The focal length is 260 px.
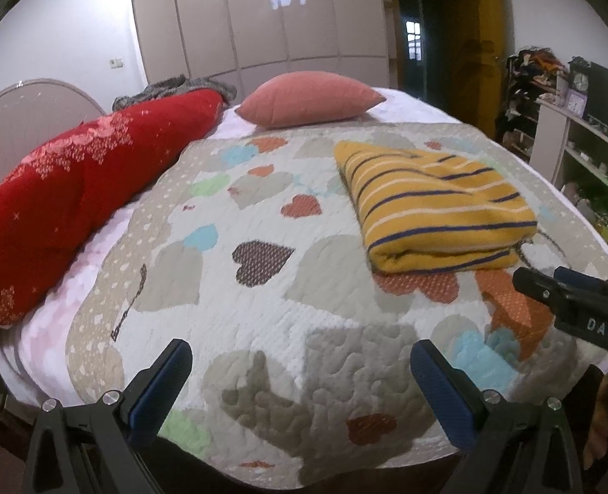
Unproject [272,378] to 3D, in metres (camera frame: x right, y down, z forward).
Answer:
(-0.025, 0.104, 0.185)

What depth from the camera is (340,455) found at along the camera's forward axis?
166mm

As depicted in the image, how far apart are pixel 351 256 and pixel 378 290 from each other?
5.7 cm

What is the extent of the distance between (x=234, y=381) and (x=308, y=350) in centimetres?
6.7

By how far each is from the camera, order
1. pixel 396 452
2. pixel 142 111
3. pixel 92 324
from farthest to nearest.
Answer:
pixel 142 111 → pixel 92 324 → pixel 396 452

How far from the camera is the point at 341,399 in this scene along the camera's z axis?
0.572 feet

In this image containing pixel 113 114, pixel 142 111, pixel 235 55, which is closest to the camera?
pixel 113 114

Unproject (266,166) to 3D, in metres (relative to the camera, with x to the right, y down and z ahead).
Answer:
(-0.077, -0.166, 0.511)

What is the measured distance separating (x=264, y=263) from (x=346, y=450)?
20.9 cm

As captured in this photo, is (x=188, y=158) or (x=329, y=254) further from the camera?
(x=188, y=158)

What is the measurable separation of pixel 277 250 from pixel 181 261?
0.127m

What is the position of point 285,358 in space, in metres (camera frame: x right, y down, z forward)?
(-0.015, 0.090, 0.195)

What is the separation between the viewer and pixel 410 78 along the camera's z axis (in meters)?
2.521

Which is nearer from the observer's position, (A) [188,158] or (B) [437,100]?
(A) [188,158]

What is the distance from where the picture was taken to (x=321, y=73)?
0.676 m

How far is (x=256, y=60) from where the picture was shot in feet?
5.782

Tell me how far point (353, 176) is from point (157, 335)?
0.283 m

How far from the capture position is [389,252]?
222 millimetres

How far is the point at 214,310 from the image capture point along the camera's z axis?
0.236 metres

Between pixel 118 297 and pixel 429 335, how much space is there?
0.348 m

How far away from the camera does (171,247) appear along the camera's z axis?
333 millimetres

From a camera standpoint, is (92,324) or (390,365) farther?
(92,324)

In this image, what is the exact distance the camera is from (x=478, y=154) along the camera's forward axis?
0.476 m
